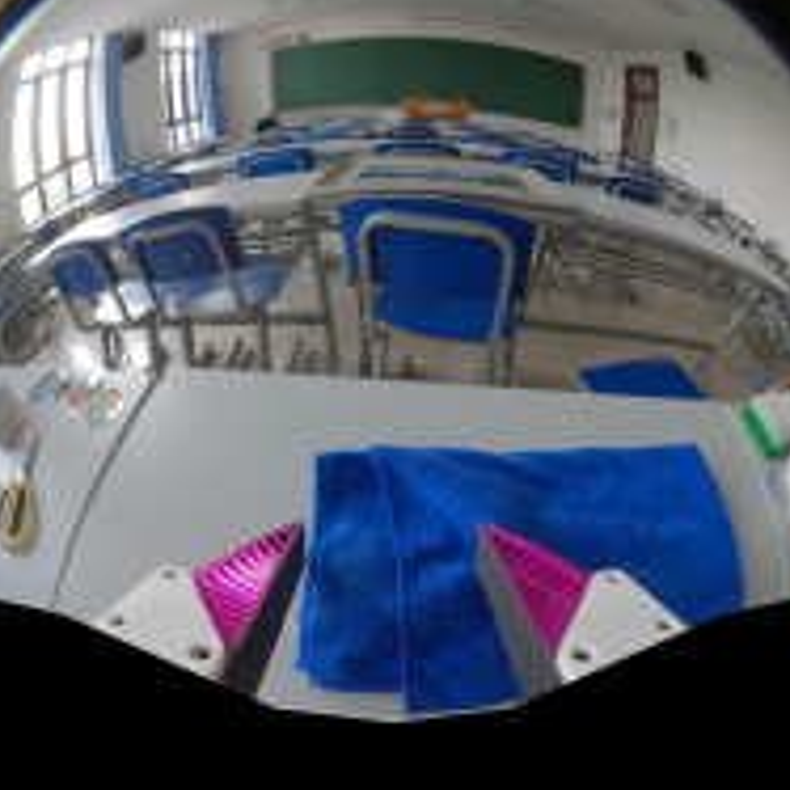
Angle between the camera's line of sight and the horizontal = 46 deg
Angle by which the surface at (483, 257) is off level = 79 deg
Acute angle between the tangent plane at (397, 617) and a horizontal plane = 8 deg
